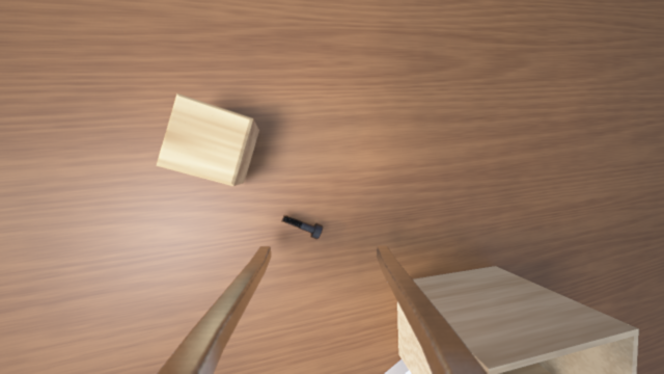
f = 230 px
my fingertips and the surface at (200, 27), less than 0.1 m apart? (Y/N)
N

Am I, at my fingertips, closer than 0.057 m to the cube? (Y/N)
N

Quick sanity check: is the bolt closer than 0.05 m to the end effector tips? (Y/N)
Y

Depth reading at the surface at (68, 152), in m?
~0.143 m

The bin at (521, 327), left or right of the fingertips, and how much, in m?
Right by 0.114 m

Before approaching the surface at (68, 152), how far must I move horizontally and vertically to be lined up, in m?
Left by 0.156 m / up by 0.064 m

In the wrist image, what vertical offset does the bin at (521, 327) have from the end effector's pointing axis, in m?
Down by 0.032 m

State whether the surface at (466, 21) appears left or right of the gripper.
Right

